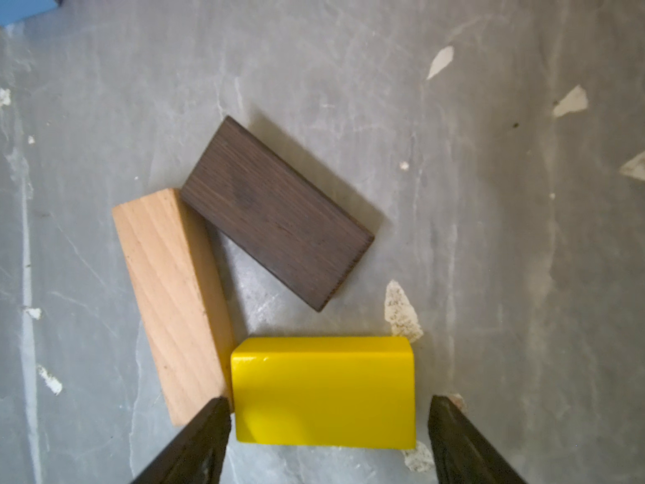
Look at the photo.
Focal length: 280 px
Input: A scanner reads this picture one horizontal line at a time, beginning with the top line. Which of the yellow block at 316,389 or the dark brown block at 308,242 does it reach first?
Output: The dark brown block.
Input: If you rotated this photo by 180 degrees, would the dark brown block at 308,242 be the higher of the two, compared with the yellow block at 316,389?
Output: No.
